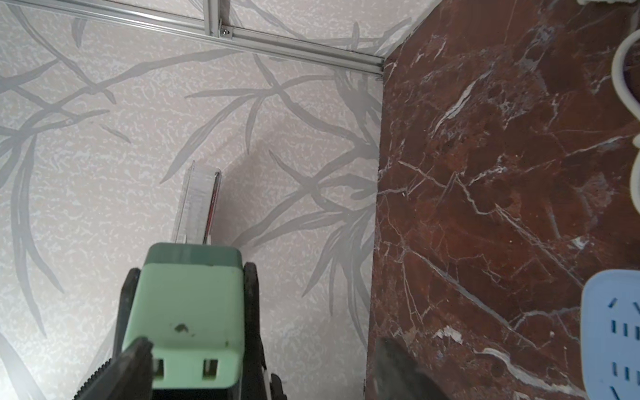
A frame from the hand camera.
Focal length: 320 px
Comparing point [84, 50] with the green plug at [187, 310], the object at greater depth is point [84, 50].
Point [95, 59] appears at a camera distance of 605 mm.
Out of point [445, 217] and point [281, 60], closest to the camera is point [445, 217].
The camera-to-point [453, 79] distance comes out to 499 mm.
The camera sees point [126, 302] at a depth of 114 mm.
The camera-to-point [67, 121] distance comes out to 581 mm.
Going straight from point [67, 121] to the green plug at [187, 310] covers 706 mm.
